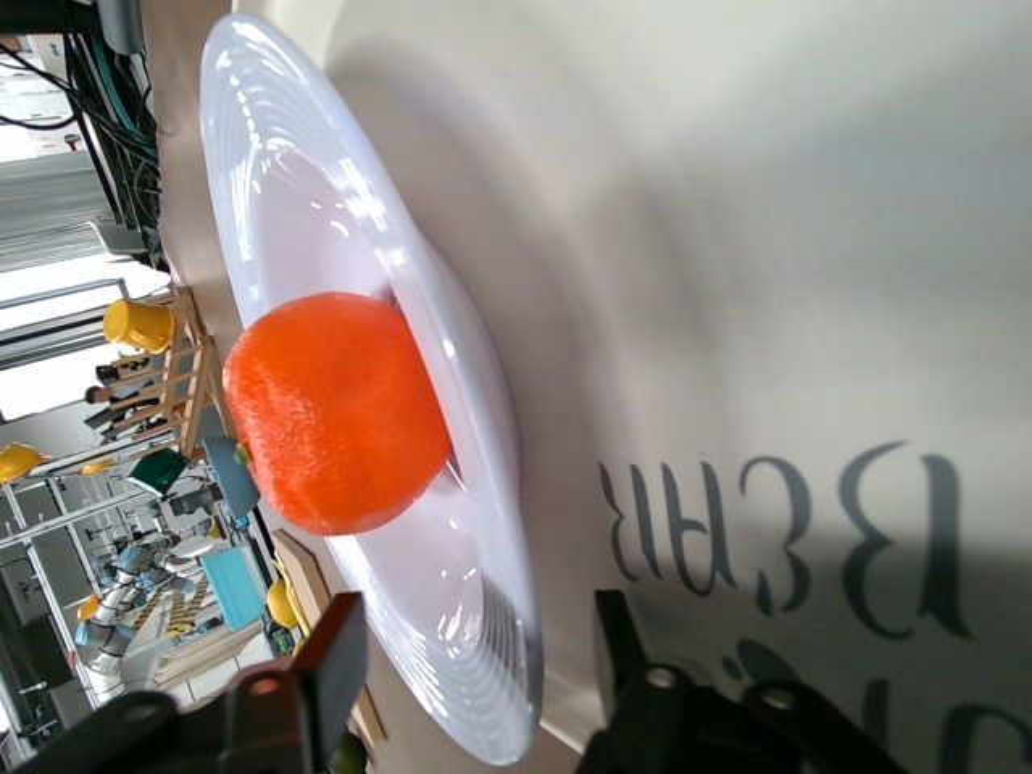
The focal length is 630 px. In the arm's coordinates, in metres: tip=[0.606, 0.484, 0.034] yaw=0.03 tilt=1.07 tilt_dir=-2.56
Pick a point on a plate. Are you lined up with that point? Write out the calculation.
Plate: at (402, 242)
Spot straight below the gripper: (579, 561)
Gap right in the picture: about -0.006 m
Gap up in the picture: about 0.102 m
Picture right, in the arm's axes = (cos(yaw), sin(yaw)) = (cos(0.03), sin(0.03)) = (1.000, 0.030)
Picture up, in the arm's axes = (-sin(yaw), cos(yaw)) = (-0.030, 1.000)
Move = gap right * picture right + gap up * picture up = -0.006 * (1.000, 0.030) + 0.102 * (-0.030, 1.000) = (-0.009, 0.102) m
Goal = tip + move = (0.606, 0.484) + (-0.009, 0.102) = (0.597, 0.586) m
Length of the move = sqrt((-0.009)^2 + 0.102^2) = 0.102 m
Lined up (within 0.02 m)? 0.102 >= 0.02, so no
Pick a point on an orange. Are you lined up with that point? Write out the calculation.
Orange: at (329, 413)
Spot straight below the gripper: (579, 561)
Gap right in the picture: about -0.043 m
Gap up in the picture: about 0.047 m
Picture right, in the arm's axes = (cos(yaw), sin(yaw)) = (cos(0.03), sin(0.03)) = (1.000, 0.030)
Picture up, in the arm's axes = (-sin(yaw), cos(yaw)) = (-0.030, 1.000)
Move = gap right * picture right + gap up * picture up = -0.043 * (1.000, 0.030) + 0.047 * (-0.030, 1.000) = (-0.044, 0.046) m
Goal = tip + move = (0.606, 0.484) + (-0.044, 0.046) = (0.562, 0.530) m
Length of the move = sqrt((-0.044)^2 + 0.046^2) = 0.064 m
Lined up (within 0.02 m)? 0.064 >= 0.02, so no
